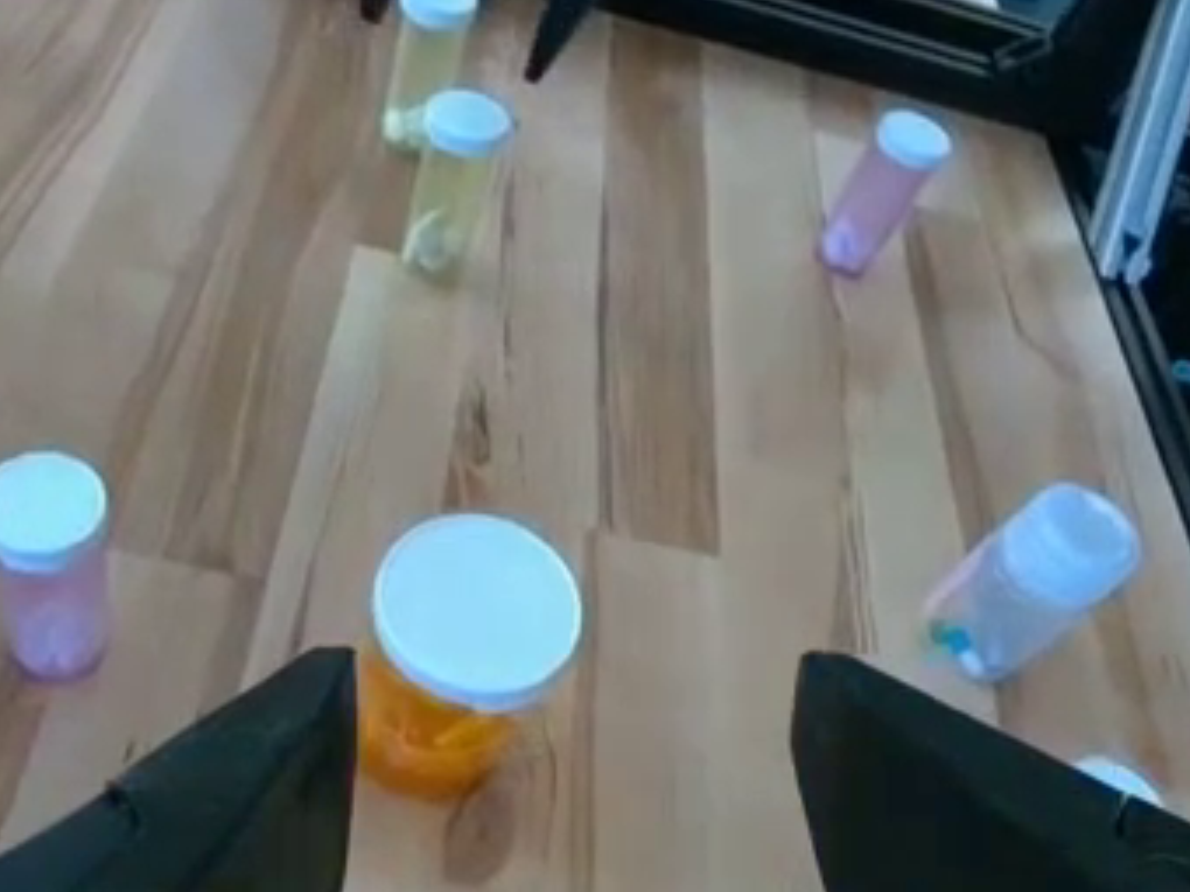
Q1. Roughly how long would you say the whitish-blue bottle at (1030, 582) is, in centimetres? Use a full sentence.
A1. The estimated length of the whitish-blue bottle at (1030, 582) is 6.6 cm.

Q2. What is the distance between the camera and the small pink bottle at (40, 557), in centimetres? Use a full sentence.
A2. The scene depth at the small pink bottle at (40, 557) is 23.2 cm.

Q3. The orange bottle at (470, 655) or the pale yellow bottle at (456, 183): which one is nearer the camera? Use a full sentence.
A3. Of the orange bottle at (470, 655) and the pale yellow bottle at (456, 183), nearest the camera position is the orange bottle.

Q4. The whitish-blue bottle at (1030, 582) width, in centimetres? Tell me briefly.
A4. The whitish-blue bottle at (1030, 582) has a width of 3.4 cm.

